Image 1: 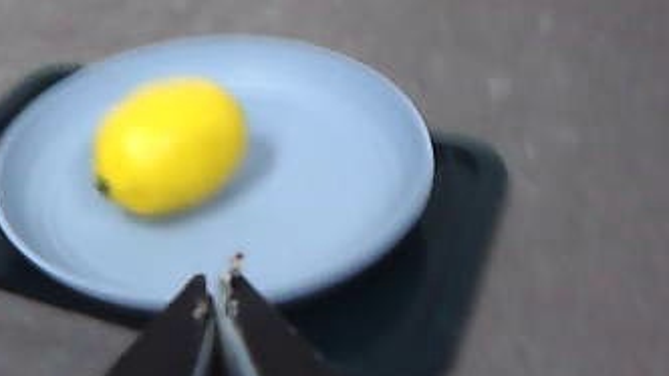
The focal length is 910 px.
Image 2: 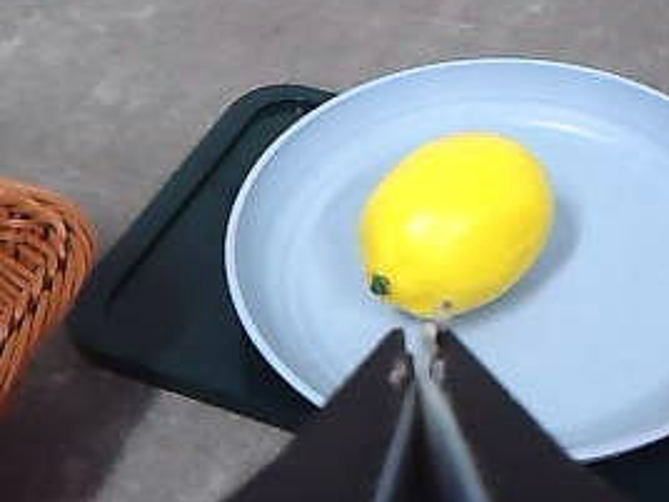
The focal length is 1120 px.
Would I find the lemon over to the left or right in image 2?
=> right
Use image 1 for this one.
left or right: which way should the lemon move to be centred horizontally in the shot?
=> right
